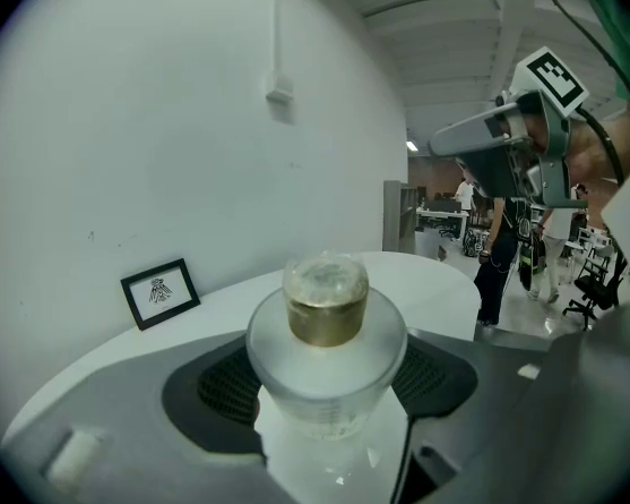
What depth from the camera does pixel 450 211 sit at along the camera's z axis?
3122 millimetres

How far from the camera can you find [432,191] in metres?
4.346

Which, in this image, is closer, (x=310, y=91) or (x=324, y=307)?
(x=324, y=307)

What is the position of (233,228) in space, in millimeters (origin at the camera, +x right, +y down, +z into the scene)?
(-221, -63, 438)

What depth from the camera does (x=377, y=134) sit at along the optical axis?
40.75 inches

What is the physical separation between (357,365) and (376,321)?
2.7 centimetres

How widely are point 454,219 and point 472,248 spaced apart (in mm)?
1118

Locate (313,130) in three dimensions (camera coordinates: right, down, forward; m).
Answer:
(-0.010, -0.479, 0.588)

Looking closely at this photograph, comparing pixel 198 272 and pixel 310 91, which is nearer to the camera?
pixel 198 272

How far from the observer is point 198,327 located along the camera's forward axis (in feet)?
0.952

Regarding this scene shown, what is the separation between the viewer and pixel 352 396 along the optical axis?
0.062 m

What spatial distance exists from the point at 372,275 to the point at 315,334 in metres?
0.395

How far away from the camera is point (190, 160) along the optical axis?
320 millimetres

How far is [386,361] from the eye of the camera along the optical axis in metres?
0.071

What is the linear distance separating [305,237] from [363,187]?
0.564 m

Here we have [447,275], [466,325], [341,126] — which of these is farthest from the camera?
[341,126]

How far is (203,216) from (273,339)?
1.327 feet

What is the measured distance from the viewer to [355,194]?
35.89 inches

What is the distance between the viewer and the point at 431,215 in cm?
348.8

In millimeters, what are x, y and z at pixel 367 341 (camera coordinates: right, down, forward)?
(26, 46, 79)

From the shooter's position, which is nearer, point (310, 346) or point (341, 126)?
point (310, 346)

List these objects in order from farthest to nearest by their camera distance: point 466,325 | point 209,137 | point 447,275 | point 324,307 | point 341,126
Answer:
1. point 341,126
2. point 447,275
3. point 209,137
4. point 466,325
5. point 324,307

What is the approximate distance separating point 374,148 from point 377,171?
16.2 centimetres
